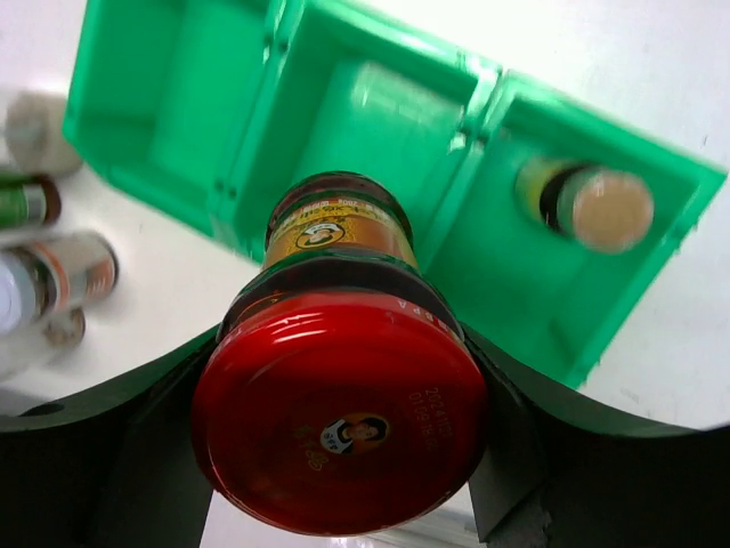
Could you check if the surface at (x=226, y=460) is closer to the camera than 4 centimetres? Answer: no
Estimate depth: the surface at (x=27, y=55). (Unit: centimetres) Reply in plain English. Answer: Estimated at 36.7 centimetres.
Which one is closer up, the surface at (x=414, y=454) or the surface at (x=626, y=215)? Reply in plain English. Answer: The surface at (x=414, y=454) is in front.
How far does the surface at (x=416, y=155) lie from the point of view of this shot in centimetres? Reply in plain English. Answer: 31.7 centimetres or so.
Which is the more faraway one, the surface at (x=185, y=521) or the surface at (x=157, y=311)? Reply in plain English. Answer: The surface at (x=157, y=311) is the more distant one.
